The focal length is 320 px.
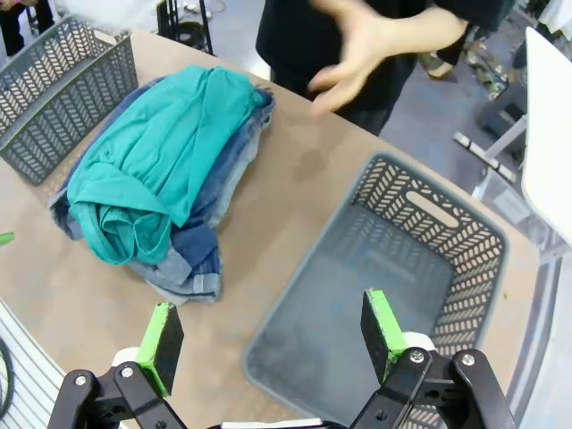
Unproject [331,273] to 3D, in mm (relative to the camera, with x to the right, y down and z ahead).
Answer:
(61, 68, 438)

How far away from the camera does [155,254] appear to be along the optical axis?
11.69 inches

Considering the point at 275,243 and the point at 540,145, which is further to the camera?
the point at 540,145

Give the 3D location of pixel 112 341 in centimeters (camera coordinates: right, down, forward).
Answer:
(-23.1, 15.7, 36.9)

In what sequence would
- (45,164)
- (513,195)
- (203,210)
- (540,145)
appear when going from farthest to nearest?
1. (513,195)
2. (540,145)
3. (45,164)
4. (203,210)

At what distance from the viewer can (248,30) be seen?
1950mm

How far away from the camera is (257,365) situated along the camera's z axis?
0.378m

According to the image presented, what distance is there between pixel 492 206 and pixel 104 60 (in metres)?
1.925

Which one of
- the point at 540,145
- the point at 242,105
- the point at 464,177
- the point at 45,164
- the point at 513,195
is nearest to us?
the point at 242,105

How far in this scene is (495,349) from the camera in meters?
0.420

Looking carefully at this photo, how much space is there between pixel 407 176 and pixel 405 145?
1.483 meters

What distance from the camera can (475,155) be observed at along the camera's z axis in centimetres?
175.4

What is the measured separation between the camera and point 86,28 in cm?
48.3

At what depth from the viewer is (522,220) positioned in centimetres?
155.0

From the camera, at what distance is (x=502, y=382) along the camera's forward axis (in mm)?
397

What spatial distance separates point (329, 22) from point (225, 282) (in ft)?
1.553

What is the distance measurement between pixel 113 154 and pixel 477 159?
2022mm

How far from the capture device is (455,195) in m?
0.370

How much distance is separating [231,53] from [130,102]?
1688mm

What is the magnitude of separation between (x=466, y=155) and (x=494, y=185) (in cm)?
28.8

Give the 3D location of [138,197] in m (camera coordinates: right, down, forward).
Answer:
(-0.146, -0.025, 0.297)

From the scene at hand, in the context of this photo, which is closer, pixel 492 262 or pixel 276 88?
pixel 492 262
